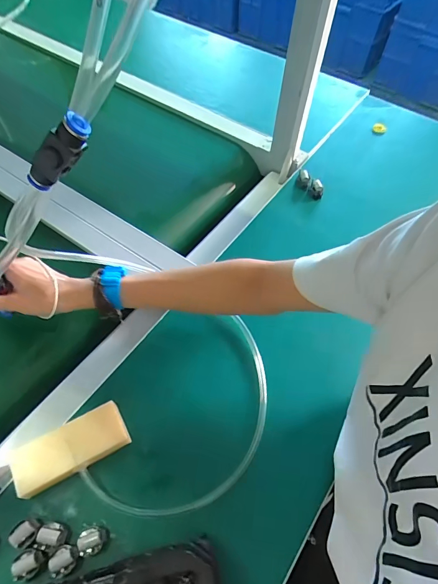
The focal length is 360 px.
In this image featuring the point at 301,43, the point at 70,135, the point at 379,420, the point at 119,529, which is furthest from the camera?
the point at 301,43

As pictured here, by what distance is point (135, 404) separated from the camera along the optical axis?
44.1 centimetres

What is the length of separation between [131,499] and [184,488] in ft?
0.194

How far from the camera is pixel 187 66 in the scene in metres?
0.920

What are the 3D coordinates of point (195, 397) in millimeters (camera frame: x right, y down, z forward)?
(-31, 137, 453)

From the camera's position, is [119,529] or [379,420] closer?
[379,420]

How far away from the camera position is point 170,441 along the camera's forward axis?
1.400 ft

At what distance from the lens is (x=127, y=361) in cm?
47.2

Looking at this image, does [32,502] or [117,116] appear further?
[117,116]

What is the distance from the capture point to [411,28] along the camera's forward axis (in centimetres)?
169.2

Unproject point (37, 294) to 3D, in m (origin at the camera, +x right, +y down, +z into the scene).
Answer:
(-0.222, 0.004, 0.437)

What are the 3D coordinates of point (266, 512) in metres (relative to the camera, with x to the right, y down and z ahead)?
(0.054, 0.251, 0.394)

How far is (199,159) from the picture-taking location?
796 mm

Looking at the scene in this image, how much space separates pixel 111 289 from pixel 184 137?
0.473 meters

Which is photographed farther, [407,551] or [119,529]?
[119,529]

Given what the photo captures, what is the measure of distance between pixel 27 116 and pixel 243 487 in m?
1.277

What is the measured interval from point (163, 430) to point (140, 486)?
66mm

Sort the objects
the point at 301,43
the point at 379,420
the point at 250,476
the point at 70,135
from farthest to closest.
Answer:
1. the point at 301,43
2. the point at 250,476
3. the point at 379,420
4. the point at 70,135

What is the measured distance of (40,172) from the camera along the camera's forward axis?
0.201 m

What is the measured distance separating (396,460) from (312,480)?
16.5 centimetres

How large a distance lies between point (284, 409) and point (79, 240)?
0.409 m

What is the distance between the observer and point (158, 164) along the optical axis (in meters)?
0.862

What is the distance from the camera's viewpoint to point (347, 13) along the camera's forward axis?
159.5cm
